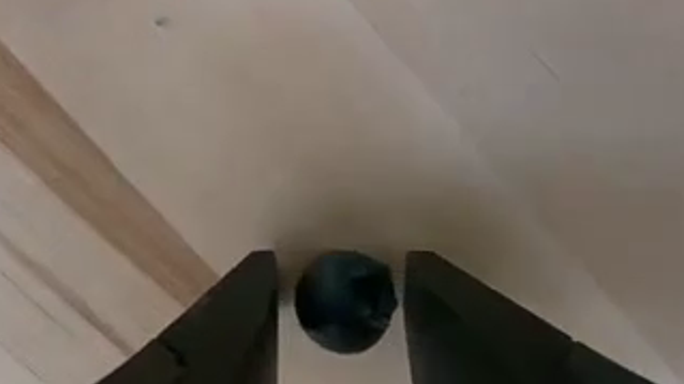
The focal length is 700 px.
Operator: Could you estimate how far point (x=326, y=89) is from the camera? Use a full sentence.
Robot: Along the camera's viewing axis, point (x=326, y=89) is 10.7 cm out.
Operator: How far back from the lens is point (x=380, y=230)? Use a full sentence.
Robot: The camera is separated from point (x=380, y=230) by 11.2 cm.
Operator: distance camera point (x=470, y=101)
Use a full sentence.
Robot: From where the picture was taken, point (x=470, y=101) is about 11.0 cm away.
